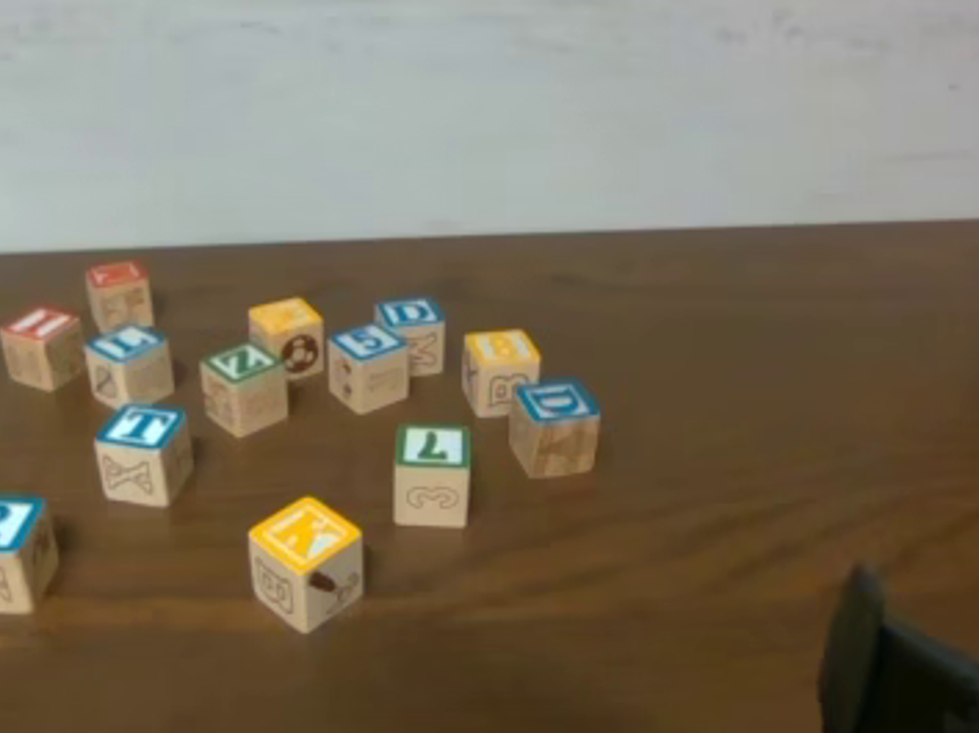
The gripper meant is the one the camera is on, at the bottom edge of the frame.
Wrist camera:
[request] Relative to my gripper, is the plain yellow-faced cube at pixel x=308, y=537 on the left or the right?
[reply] left
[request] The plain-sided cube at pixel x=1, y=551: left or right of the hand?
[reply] left
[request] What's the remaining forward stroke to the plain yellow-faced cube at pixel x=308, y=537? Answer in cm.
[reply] 19.2
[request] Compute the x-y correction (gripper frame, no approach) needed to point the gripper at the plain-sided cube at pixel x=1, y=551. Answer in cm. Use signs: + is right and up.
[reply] -12.8, -11.3
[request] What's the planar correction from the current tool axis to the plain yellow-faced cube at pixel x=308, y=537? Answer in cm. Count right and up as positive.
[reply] -2.1, -11.1
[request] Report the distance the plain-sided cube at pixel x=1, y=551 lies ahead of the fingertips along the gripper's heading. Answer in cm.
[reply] 18.5
